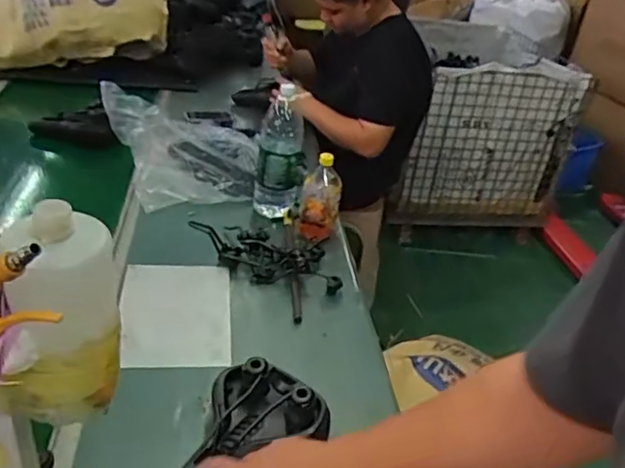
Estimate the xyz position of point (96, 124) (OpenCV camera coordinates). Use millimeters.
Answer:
(-610, -308, 1662)

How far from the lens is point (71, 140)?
1.707 meters

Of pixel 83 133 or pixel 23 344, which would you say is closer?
pixel 23 344

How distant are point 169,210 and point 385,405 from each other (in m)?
0.703

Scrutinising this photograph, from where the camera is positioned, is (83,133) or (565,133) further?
(565,133)

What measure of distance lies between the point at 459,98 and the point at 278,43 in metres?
0.825

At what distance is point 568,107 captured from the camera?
2438 mm

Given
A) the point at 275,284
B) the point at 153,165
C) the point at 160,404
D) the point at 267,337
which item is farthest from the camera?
the point at 153,165

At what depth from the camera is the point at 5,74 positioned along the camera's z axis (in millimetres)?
2154

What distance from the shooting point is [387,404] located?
1.109m

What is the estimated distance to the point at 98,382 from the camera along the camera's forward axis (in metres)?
0.591

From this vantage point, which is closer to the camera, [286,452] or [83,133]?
[286,452]

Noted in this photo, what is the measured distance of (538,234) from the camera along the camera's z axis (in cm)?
271.3

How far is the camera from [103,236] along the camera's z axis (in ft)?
1.840

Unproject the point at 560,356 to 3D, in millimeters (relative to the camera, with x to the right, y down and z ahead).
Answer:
(163, 81, 387)

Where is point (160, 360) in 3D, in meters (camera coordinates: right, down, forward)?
(-0.263, 0.218, 1.014)

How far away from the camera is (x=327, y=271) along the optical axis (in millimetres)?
1248

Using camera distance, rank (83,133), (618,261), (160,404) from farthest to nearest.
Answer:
(83,133)
(160,404)
(618,261)

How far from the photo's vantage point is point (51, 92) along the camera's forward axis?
7.238 feet

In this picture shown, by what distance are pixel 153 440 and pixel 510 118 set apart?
6.775 ft

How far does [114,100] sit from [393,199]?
1.357m

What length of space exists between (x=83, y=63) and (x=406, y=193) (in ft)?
4.578

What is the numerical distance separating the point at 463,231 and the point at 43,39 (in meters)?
1.906
